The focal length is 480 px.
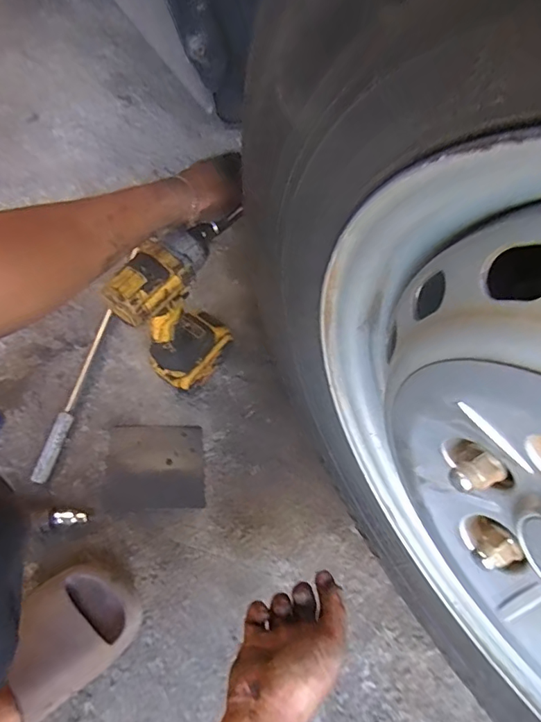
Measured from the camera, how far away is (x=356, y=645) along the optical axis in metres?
0.59

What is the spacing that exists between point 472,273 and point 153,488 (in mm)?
546

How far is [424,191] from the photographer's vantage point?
0.725ft

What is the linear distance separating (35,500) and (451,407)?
23.36 inches

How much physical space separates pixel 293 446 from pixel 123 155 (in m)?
0.69

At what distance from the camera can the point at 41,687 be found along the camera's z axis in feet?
1.72

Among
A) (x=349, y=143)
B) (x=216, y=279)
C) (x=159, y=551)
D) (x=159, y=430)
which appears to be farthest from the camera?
(x=216, y=279)

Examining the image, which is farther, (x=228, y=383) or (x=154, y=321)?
(x=228, y=383)

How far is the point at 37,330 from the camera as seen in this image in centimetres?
75.4

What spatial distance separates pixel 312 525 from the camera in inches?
25.33

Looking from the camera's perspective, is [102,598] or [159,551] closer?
[102,598]

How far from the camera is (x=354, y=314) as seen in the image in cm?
35.3

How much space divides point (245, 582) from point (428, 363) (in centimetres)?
47.3

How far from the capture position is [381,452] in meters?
0.44

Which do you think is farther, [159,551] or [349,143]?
[159,551]

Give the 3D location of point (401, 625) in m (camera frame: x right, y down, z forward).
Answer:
(0.162, 0.326, 0.596)

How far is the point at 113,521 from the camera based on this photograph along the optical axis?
642mm

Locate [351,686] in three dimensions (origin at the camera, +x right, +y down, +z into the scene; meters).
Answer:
(0.096, 0.389, 0.576)

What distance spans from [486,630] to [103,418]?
535 mm

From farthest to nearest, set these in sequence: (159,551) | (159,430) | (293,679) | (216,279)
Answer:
(216,279)
(159,430)
(159,551)
(293,679)

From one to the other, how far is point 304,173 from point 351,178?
31 millimetres

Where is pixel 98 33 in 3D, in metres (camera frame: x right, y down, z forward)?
(-0.381, -0.723, 1.066)

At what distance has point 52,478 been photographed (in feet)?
2.16
